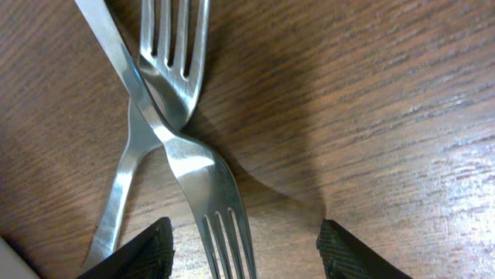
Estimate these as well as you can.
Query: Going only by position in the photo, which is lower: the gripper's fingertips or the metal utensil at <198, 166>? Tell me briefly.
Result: The gripper's fingertips are lower in the photo.
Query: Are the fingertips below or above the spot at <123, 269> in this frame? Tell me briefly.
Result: In the frame, the fingertips are above the spot at <123, 269>.
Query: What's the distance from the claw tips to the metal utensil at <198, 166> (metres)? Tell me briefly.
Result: Looks like 0.031 meters.
